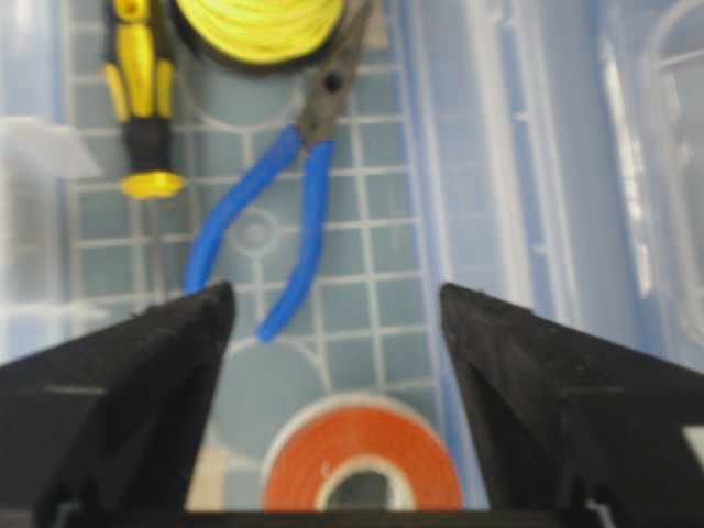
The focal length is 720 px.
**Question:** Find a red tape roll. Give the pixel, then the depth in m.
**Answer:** (359, 466), 0.30 meters

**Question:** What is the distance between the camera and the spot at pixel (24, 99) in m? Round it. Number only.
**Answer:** 0.31

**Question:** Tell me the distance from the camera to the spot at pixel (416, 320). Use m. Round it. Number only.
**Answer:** 0.32

